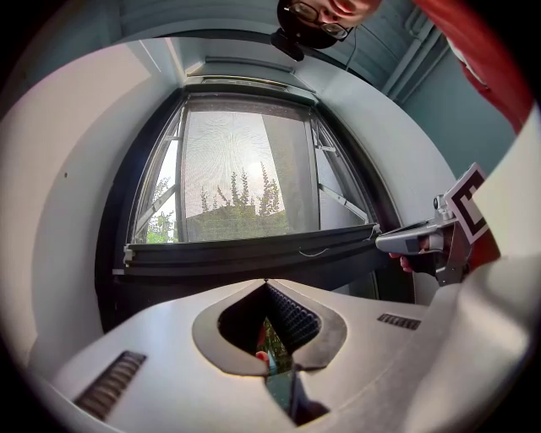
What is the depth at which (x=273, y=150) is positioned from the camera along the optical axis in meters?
0.609

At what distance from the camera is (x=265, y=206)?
0.603 meters

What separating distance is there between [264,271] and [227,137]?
61.0 centimetres

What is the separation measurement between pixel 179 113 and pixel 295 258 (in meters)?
0.677

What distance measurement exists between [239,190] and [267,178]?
14.7 centimetres

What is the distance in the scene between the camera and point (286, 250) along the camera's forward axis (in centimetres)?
23.7

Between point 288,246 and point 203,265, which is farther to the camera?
point 288,246

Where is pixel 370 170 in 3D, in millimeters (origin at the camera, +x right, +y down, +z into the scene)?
(373, -172, 383)

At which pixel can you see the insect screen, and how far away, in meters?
(246, 170), 0.573 meters

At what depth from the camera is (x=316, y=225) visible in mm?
655

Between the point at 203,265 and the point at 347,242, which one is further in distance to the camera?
the point at 347,242

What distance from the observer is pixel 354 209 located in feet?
1.483

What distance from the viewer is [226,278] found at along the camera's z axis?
0.198 metres

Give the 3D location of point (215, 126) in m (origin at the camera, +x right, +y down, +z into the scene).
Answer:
(-0.259, -0.444, 0.523)

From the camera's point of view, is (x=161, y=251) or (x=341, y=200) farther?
(x=341, y=200)

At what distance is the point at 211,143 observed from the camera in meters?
0.522

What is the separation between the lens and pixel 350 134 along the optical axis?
0.448m

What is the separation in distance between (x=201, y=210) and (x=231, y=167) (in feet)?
0.772
